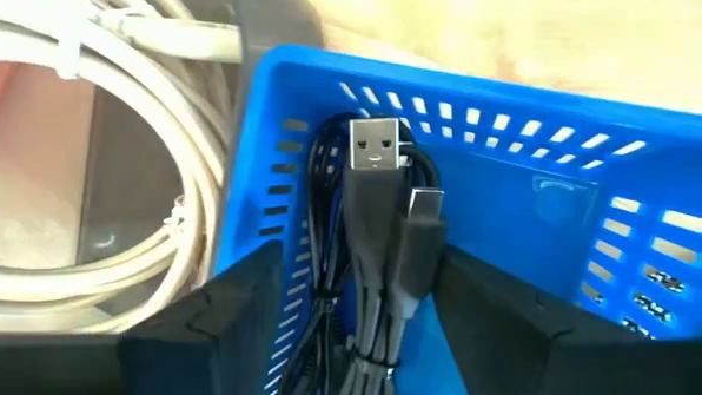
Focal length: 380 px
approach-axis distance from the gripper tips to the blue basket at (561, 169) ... 0.021 meters
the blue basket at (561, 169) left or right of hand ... right
